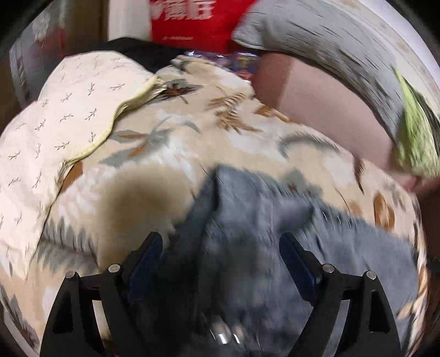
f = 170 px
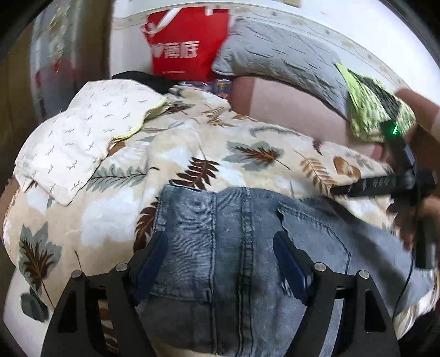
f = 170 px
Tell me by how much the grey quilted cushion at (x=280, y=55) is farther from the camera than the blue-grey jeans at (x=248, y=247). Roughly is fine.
29 cm
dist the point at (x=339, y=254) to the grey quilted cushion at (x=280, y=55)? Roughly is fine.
65 cm
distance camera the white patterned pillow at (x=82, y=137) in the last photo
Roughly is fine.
26 cm
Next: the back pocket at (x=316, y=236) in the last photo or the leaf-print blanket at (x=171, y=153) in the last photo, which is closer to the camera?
The back pocket
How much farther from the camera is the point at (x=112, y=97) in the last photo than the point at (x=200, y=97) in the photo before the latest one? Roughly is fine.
5 cm
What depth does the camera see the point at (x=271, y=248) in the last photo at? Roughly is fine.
16 cm
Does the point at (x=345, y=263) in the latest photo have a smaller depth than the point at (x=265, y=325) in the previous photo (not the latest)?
No
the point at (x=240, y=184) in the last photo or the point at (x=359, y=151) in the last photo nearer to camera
The point at (x=240, y=184) in the last photo
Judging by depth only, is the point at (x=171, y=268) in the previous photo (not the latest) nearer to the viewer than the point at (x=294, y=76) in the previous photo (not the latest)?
Yes
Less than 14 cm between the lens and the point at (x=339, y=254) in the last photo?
No
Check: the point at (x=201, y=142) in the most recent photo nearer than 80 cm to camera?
Yes
